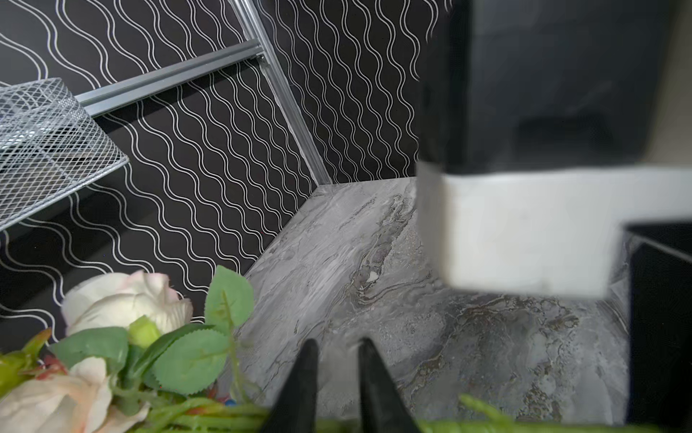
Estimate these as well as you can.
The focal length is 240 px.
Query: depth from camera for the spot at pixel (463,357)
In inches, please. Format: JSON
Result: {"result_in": 10.5}
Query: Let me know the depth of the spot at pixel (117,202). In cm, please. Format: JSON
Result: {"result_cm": 39.8}
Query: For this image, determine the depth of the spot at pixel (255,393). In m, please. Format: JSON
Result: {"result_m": 0.322}
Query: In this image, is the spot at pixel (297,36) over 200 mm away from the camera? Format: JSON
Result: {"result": true}
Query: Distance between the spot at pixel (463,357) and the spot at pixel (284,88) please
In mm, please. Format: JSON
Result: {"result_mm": 653}
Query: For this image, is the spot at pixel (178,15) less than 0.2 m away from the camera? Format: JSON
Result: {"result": false}
